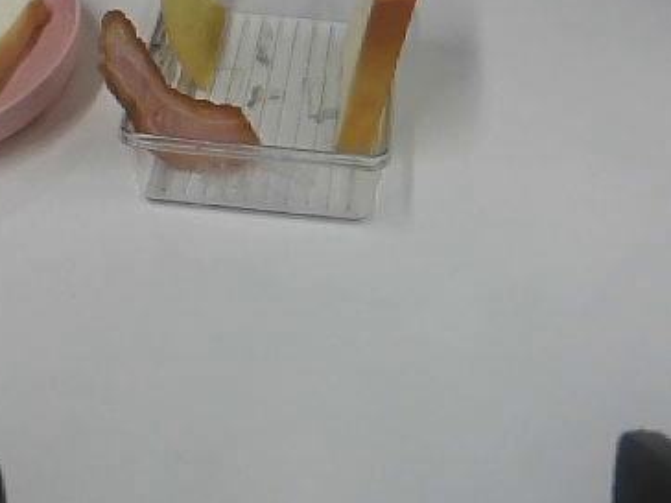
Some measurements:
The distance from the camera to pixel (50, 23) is 55.2 centimetres.
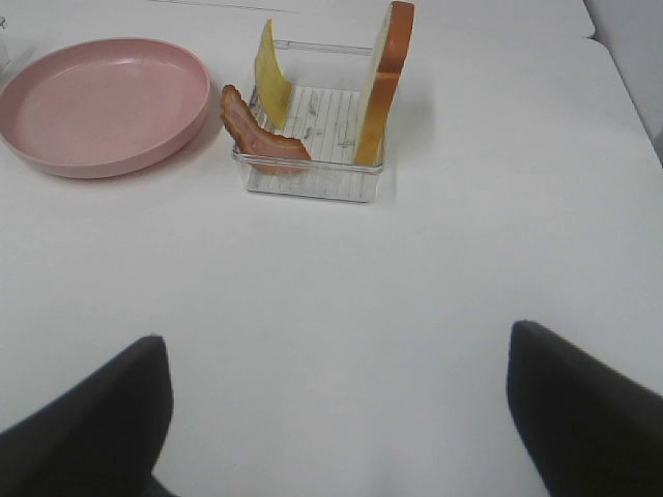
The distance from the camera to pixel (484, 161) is 51.9 centimetres.
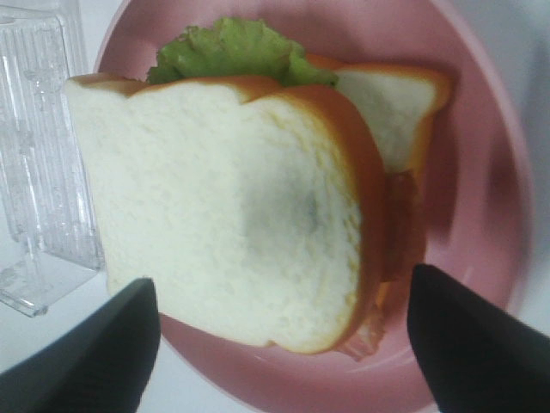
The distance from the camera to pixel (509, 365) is 7.3 centimetres.
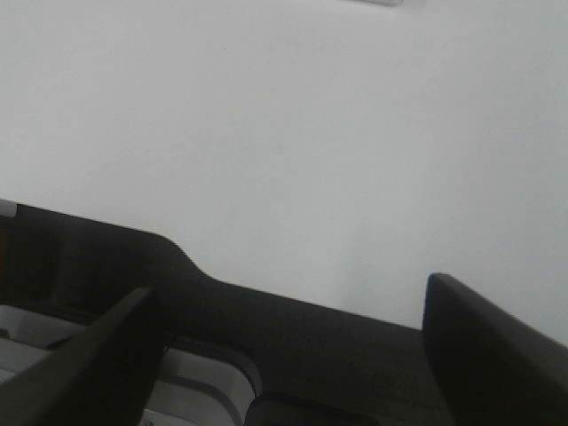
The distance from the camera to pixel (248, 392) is 90.8 centimetres.
